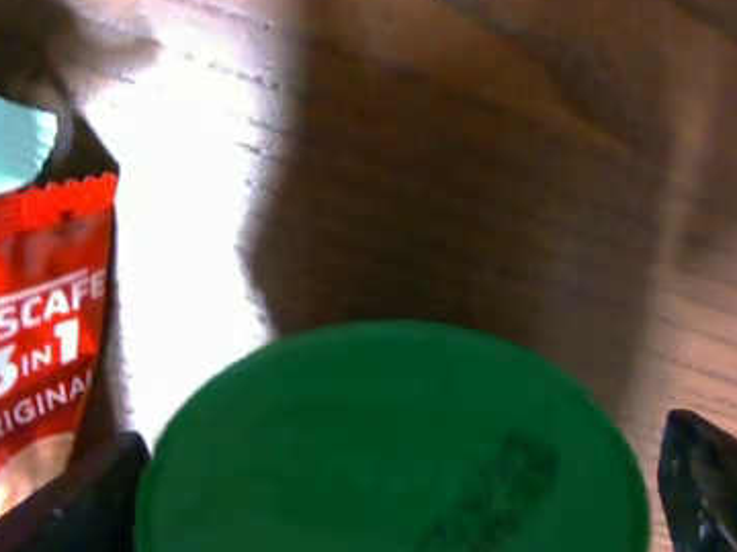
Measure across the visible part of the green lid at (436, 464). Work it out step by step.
Actual span ≈ 6.8 cm
Opposite edges: (152, 464), (635, 464)
Apparent span = 635 - 152 = 483 px
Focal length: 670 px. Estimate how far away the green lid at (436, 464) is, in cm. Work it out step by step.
Depth = focal length × actual span / apparent span = 670 × 6.8 / 483 = 9.4 cm
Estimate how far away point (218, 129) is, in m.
0.105
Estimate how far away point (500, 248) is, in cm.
11.3
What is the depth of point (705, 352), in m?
0.121
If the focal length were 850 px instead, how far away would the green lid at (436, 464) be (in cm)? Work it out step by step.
Depth = focal length × actual span / apparent span = 850 × 6.8 / 483 = 12.0 cm
